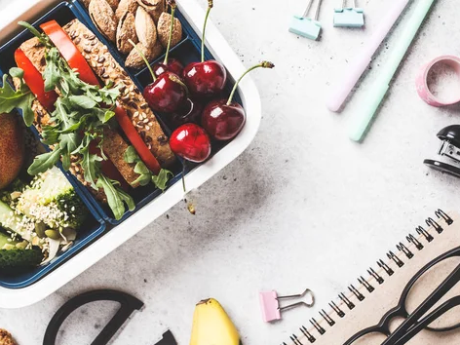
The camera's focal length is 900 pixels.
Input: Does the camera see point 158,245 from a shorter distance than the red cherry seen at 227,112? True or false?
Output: false
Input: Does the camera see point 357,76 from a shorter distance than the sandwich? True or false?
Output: false
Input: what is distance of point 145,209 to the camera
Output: 55.5 cm
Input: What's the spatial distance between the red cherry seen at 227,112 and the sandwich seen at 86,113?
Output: 8.3 cm
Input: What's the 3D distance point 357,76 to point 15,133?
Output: 23.6 cm
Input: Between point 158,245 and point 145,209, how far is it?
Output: 7.6 cm
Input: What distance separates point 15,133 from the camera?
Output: 57.0 cm
